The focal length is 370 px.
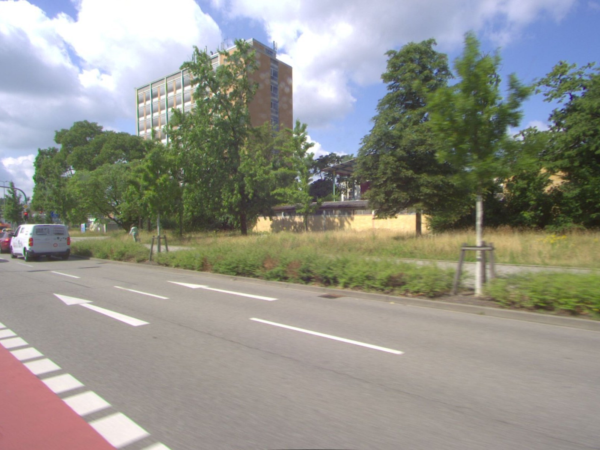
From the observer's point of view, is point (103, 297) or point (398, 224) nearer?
point (103, 297)

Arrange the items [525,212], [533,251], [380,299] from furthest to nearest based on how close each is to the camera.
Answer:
[525,212] → [533,251] → [380,299]

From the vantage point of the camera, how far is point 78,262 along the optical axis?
714 inches

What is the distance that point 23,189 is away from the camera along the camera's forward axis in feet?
117

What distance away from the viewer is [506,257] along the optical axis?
44.4 ft

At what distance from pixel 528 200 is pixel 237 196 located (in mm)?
19404

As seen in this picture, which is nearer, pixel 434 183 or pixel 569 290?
pixel 569 290

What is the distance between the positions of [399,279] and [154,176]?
40.7ft

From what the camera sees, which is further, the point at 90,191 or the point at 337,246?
the point at 90,191

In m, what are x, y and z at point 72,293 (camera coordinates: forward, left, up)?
(9.38, 5.69, -1.65)

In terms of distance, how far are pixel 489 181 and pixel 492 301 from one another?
2336 mm

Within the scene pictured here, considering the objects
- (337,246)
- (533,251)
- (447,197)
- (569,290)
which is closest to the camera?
(569,290)

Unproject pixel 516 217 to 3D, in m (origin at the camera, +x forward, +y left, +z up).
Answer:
(23.62, -14.14, 0.48)

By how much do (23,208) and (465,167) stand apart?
48.9 meters

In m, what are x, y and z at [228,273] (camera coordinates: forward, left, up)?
(12.25, 2.37, -1.56)

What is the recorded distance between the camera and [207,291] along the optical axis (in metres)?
9.50

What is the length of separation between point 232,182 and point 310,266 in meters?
19.7

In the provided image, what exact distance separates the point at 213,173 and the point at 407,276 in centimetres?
2319

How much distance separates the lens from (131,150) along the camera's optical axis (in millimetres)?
68622

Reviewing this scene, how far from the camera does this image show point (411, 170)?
19.1m

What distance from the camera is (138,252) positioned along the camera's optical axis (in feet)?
60.0

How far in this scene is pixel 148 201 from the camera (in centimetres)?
1628

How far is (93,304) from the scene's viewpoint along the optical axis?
310 inches
